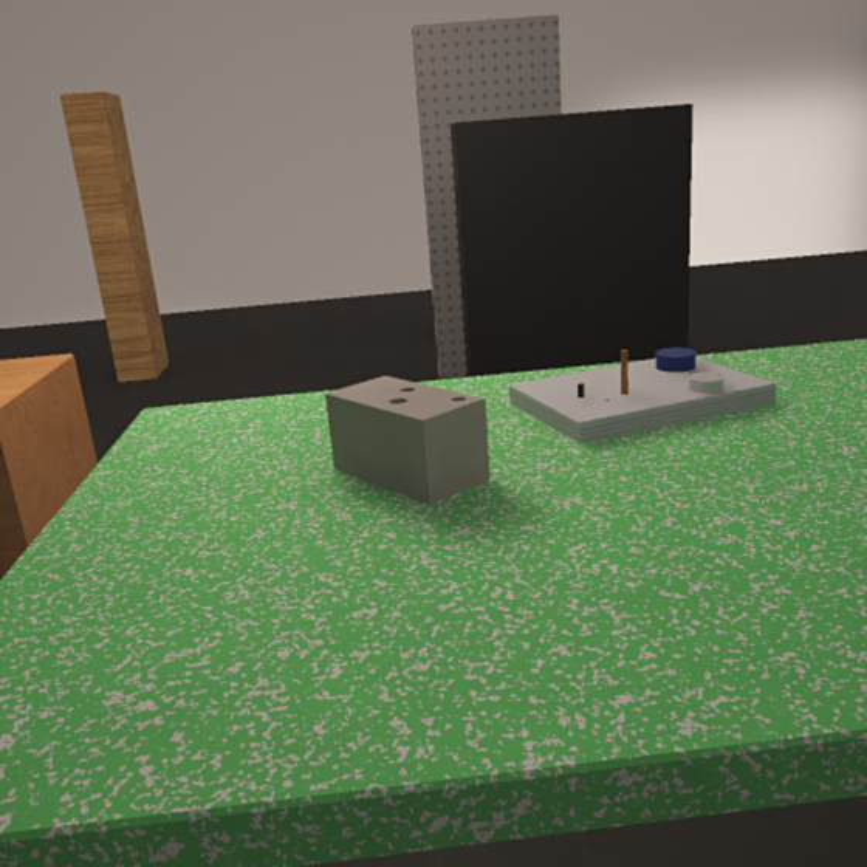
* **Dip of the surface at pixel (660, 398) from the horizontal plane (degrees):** 2
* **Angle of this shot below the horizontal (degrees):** 19
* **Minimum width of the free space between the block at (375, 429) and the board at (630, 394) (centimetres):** 8.6
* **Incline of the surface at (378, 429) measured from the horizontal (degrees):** 90
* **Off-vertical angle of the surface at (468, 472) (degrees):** 0
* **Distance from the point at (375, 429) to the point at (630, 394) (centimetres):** 22.0
